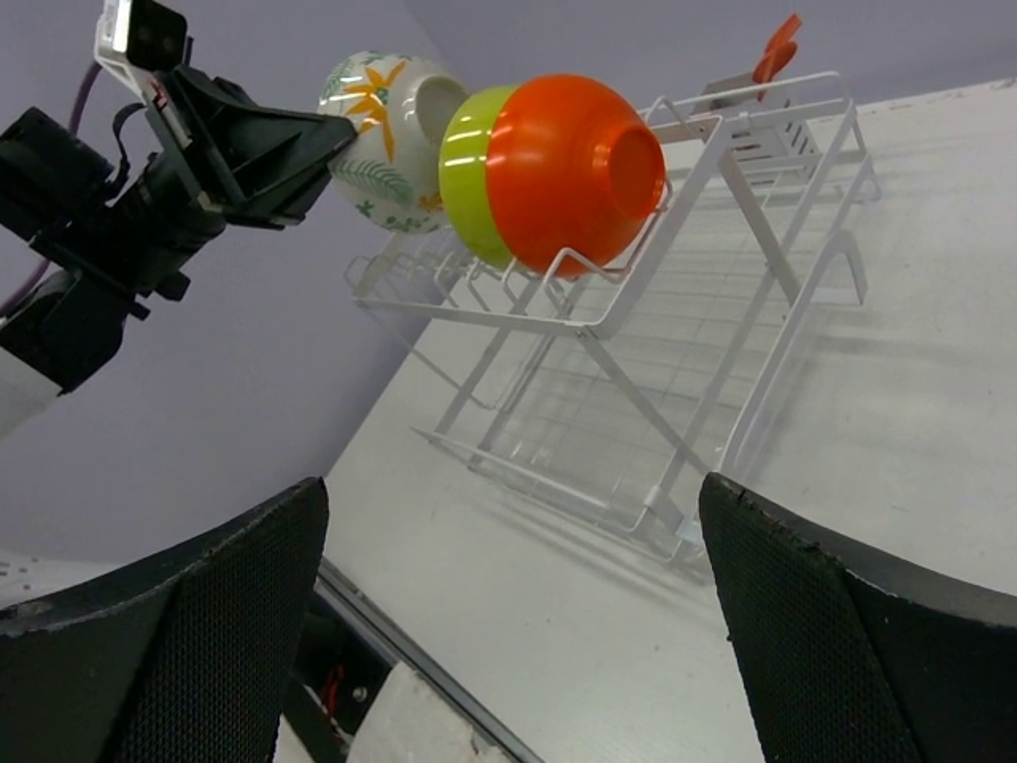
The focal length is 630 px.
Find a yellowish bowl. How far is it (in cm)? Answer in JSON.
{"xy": [467, 135], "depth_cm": 34.2}
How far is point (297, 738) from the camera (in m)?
0.64
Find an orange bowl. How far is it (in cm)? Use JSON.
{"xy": [577, 170], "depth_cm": 31.1}
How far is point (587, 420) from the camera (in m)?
0.64
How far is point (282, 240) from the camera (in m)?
0.85
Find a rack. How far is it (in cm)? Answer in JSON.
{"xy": [641, 364], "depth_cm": 63.6}
